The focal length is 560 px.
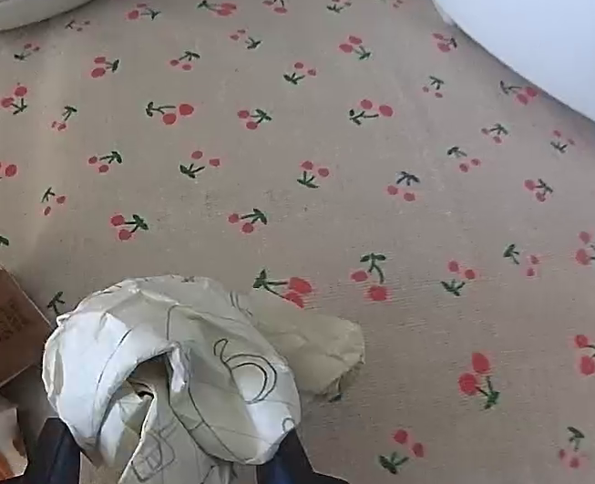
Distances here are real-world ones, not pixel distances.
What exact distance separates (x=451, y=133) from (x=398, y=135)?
0.075ft

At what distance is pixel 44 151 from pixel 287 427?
154 millimetres

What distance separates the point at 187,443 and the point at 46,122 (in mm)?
158

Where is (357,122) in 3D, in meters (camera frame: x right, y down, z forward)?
(0.024, -0.045, 0.211)

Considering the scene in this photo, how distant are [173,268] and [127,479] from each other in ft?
0.278

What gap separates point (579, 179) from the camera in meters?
0.208

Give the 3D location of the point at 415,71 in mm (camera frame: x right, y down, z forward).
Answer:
(53, -73, 231)

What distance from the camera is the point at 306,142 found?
0.203 meters

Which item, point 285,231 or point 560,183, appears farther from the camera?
point 560,183

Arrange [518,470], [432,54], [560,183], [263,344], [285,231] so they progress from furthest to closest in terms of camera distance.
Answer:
[432,54] > [560,183] > [285,231] > [518,470] > [263,344]

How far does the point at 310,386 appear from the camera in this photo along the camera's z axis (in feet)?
0.435

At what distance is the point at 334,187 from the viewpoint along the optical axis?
0.193m

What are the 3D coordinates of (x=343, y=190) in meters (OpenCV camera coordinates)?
(0.016, -0.017, 0.193)

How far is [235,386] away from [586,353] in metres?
0.128

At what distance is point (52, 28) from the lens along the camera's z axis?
240 mm

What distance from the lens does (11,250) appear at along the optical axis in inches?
6.96

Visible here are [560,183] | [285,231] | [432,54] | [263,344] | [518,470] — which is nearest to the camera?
[263,344]

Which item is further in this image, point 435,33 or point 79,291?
point 435,33

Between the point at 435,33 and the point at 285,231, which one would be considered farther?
the point at 435,33

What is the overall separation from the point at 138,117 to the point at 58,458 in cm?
14.6

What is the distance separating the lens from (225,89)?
21.6cm

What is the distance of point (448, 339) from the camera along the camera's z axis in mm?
166

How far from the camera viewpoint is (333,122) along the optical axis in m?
0.210
